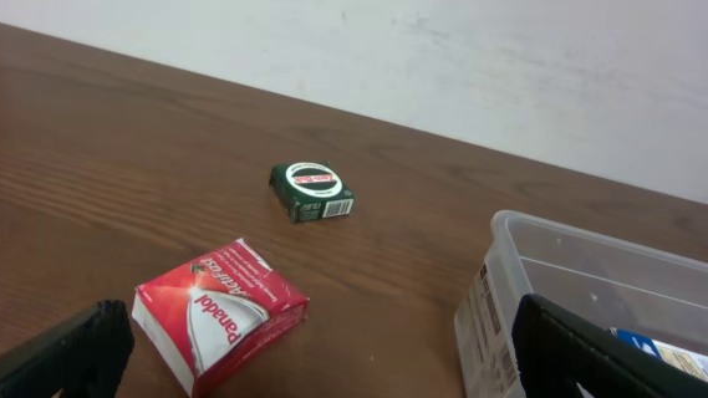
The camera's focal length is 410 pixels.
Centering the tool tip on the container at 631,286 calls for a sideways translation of nine inches to the right.
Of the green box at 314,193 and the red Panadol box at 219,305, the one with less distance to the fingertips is the red Panadol box.
